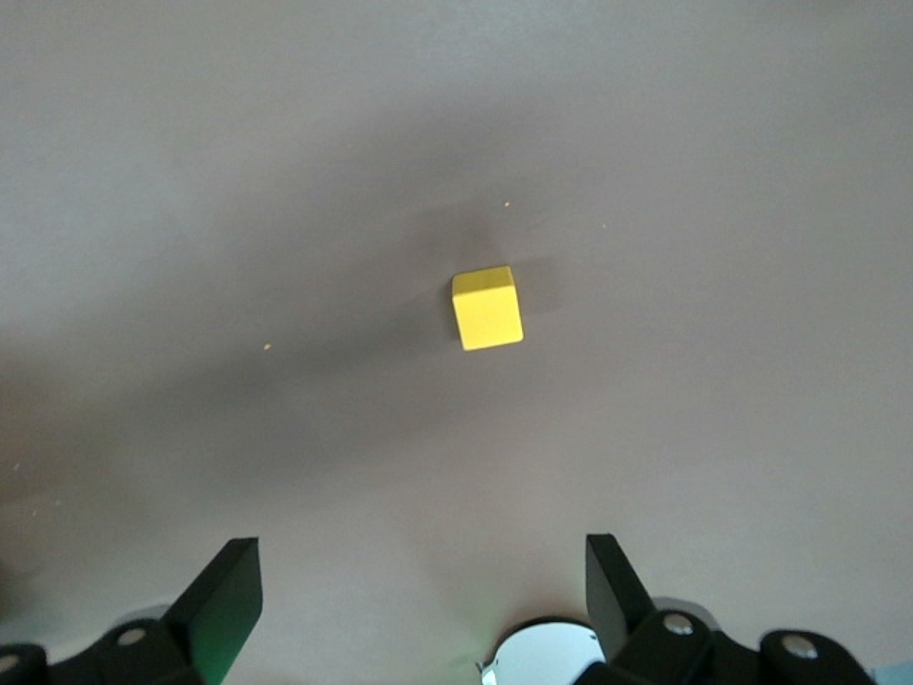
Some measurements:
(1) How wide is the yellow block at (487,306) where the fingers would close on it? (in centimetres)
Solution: 4.9 cm
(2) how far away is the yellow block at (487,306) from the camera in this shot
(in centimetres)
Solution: 43.2 cm
